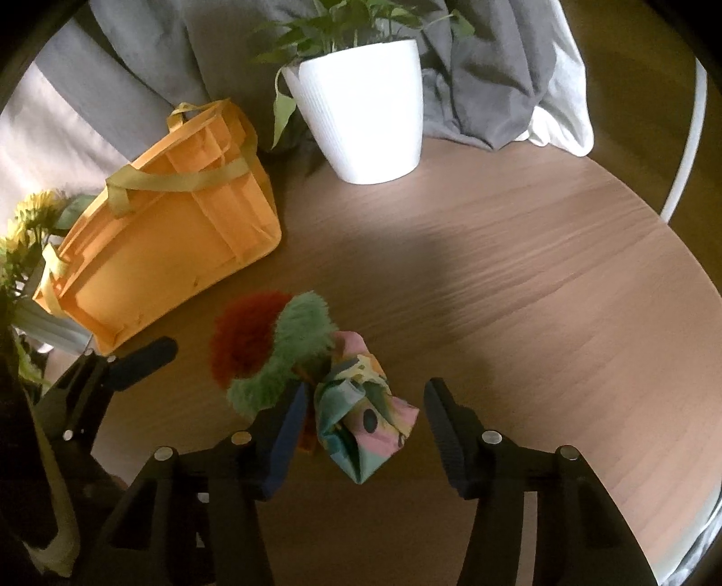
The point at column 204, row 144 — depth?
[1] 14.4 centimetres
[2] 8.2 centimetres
[1]
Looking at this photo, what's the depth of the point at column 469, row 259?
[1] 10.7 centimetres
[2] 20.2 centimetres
[2]
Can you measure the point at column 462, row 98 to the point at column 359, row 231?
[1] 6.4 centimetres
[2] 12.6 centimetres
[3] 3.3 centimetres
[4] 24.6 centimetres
[4]
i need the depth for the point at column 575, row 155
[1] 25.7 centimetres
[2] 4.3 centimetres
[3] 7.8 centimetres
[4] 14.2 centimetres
[1]
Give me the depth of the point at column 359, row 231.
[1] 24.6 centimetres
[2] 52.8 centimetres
[1]
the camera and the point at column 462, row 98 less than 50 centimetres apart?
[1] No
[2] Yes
[2]
